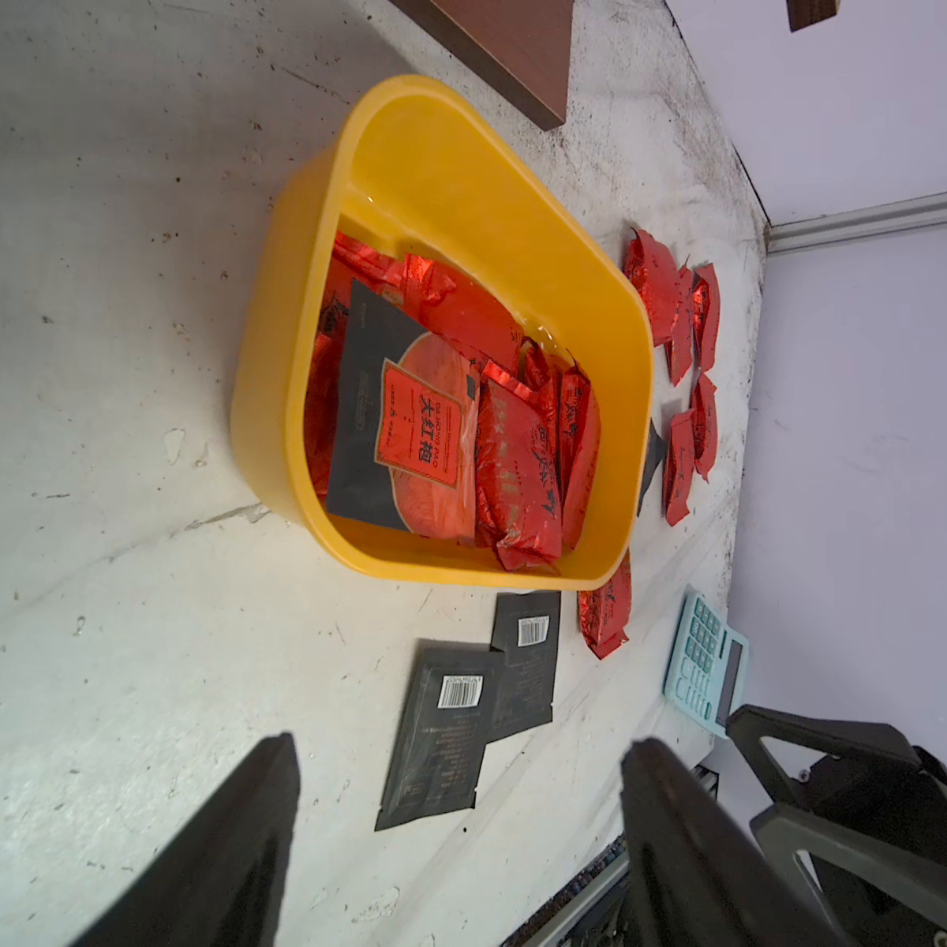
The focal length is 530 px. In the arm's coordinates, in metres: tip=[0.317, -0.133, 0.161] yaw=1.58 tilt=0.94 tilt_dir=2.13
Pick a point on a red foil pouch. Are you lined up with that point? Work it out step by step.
Red foil pouch: pixel (514, 462)
Going straight down, the gripper lands at: (161, 610)
Gap right in the picture: about 0.139 m
Gap up in the picture: about 0.047 m
Picture right, in the arm's axes = (cos(yaw), sin(yaw)) = (cos(1.58), sin(1.58)) = (-0.009, 1.000)
Picture up, in the arm's axes = (-sin(yaw), cos(yaw)) = (-1.000, -0.009)
Move = gap right * picture right + gap up * picture up = 0.139 * (-0.009, 1.000) + 0.047 * (-1.000, -0.009) = (-0.048, 0.139) m
New position = tip + move = (0.317, -0.133) + (-0.048, 0.139) = (0.269, 0.006) m
Distance to move = sqrt((-0.048)^2 + 0.139^2) = 0.147 m
Lined up (within 0.02 m)? 0.147 >= 0.02, so no
